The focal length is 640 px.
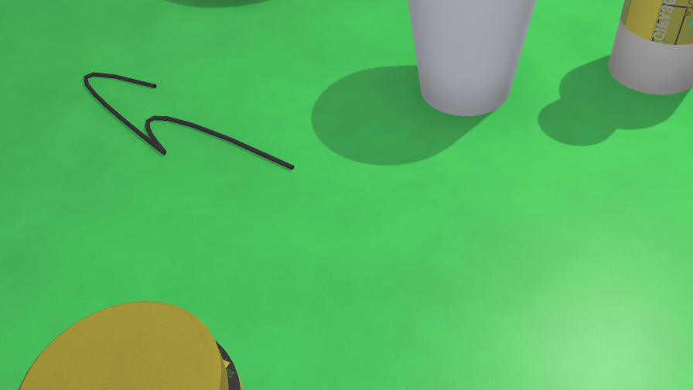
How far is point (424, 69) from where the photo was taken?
1.425 ft

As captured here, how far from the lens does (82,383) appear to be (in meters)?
0.203

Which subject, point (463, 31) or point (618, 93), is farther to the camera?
point (618, 93)

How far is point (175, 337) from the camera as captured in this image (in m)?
0.212

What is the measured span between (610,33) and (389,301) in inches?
11.92

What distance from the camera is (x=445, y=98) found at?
17.24 inches

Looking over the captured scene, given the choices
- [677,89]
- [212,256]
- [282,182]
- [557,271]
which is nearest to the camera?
[557,271]

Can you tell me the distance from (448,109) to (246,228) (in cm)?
16.3

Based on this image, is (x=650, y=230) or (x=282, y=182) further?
(x=282, y=182)

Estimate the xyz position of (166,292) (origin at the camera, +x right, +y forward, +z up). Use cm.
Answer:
(-10.0, 35.8, -5.4)

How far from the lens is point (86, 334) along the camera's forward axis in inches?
8.47

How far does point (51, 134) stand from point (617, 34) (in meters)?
0.409

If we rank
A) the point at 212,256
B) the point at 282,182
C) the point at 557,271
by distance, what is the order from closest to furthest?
the point at 557,271, the point at 212,256, the point at 282,182

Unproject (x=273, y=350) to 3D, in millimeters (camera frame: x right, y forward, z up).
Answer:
(-37, 328, -79)

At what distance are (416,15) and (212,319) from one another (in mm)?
222

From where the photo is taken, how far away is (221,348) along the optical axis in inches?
9.05

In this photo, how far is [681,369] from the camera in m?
0.304

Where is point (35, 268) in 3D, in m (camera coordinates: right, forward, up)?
(-0.182, 0.378, -0.043)

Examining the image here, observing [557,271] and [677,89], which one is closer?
[557,271]

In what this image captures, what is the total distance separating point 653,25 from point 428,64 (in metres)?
0.146

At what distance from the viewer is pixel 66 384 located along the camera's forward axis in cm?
20.3

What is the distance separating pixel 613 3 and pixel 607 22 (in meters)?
0.031

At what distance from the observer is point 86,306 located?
0.356 m
